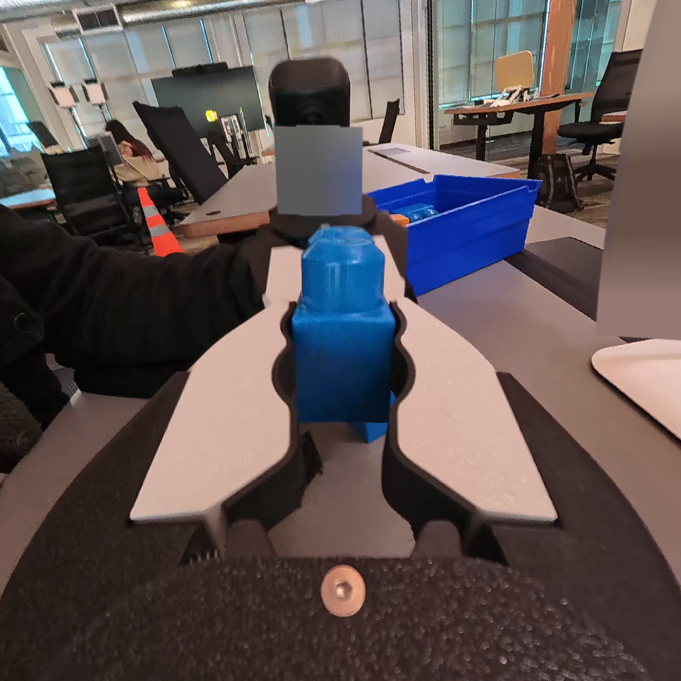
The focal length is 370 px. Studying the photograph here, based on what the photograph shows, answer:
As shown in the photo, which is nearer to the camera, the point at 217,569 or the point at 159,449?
the point at 217,569

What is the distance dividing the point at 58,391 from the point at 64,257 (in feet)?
0.446

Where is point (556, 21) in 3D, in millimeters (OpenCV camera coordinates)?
(2057, -3049, 3452)

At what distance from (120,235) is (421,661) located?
4.087 m

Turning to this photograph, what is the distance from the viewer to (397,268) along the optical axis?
0.210m

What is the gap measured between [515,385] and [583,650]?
0.173 ft

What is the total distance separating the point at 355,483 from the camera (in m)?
0.260

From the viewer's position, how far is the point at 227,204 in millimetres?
925

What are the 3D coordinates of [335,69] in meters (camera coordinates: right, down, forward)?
(-0.003, -0.145, 0.195)

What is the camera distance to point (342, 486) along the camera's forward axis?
0.259 m

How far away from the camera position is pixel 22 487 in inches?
11.81

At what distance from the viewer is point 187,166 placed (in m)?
1.063

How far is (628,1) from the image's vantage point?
13.575ft

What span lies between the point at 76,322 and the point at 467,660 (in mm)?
440

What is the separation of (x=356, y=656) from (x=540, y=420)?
0.189 feet

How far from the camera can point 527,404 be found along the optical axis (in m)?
0.084

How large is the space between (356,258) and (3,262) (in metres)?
0.386

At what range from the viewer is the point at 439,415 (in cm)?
8.2

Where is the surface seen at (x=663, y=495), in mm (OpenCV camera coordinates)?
(191, 91, 222)
